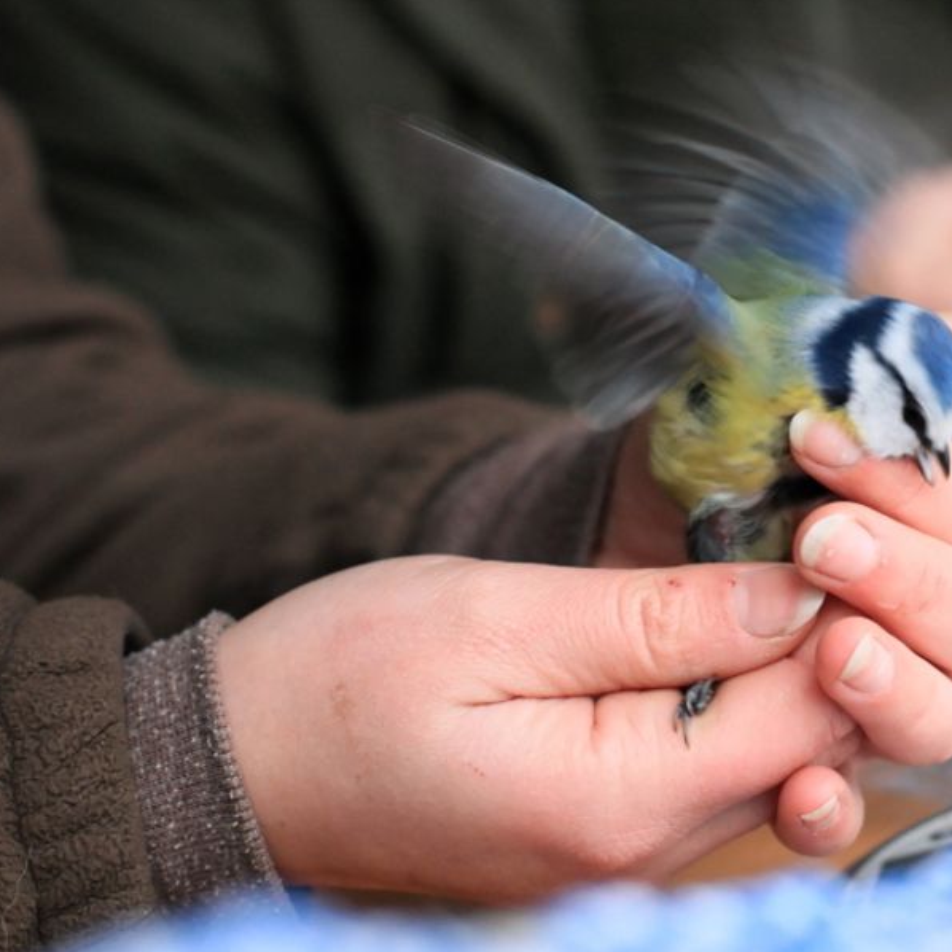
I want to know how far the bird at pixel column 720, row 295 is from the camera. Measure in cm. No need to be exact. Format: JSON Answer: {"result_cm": 42}
